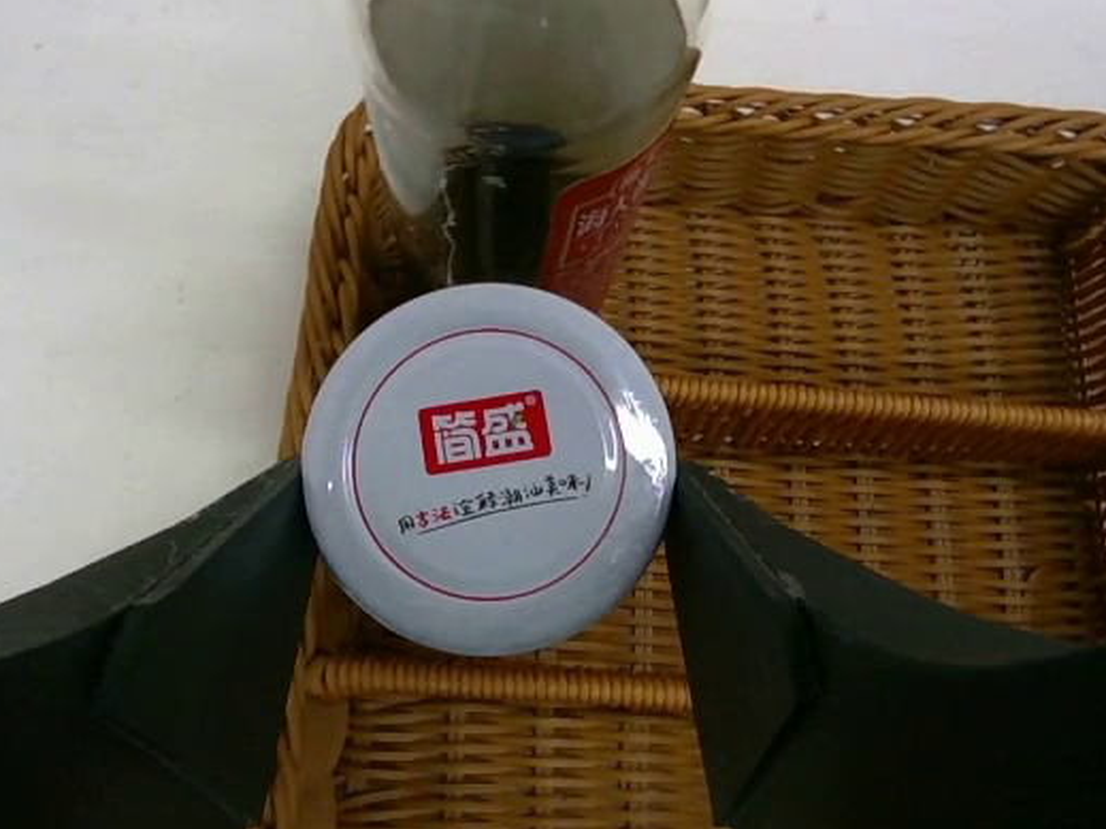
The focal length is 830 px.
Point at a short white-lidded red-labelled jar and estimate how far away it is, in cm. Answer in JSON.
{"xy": [486, 459], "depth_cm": 13.3}
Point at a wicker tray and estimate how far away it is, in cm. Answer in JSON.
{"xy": [913, 316], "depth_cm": 30.9}
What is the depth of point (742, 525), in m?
0.107
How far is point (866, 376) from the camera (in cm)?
30.2
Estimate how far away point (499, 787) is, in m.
0.258
